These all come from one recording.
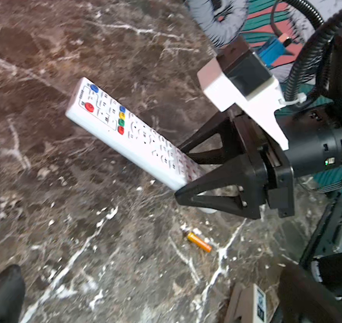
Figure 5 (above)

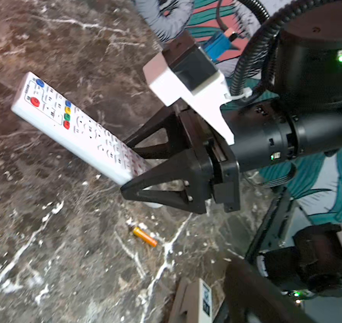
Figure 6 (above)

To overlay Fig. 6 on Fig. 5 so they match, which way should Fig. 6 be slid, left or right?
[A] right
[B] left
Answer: A
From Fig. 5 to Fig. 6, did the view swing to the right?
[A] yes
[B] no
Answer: A
